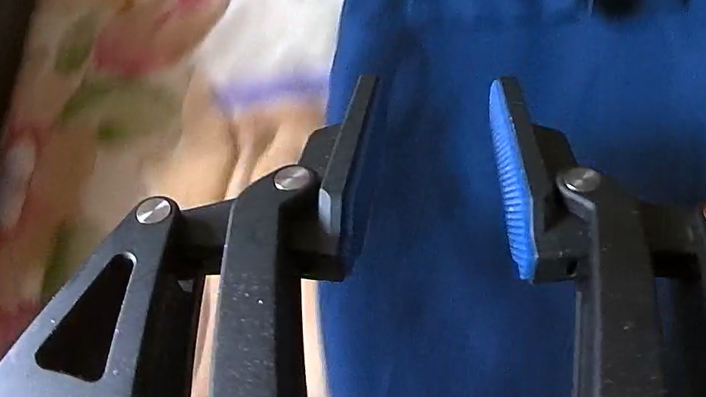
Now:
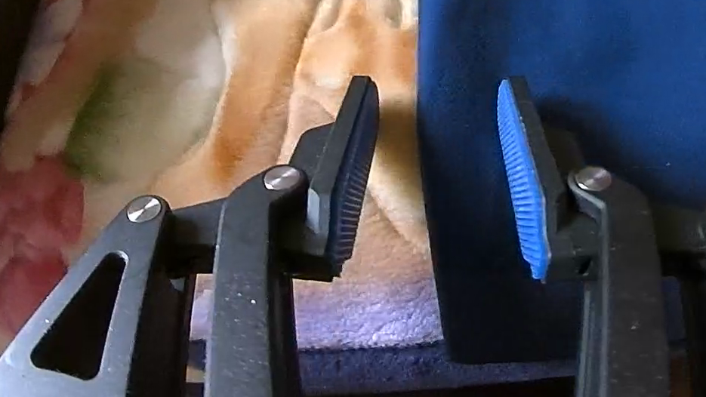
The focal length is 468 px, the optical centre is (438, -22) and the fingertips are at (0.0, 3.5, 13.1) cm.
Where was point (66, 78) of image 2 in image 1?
[31, 229]
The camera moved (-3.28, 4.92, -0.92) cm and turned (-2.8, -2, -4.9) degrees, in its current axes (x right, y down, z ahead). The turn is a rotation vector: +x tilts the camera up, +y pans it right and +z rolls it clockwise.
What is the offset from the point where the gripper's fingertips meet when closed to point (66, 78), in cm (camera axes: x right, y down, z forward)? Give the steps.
Same point in image 1: (31, 229)
Lens distortion: too large to triangulate
Depth ≈ 14.4 cm
Right of the camera ≈ -15.4 cm
Down from the camera ≈ 4.1 cm
From the fingertips = (right, down, depth) - fingertips = (-15.4, 4.1, 14.4) - (0.0, 3.5, 13.1) = (-15.4, 0.6, 1.3) cm
Between the fingers? no
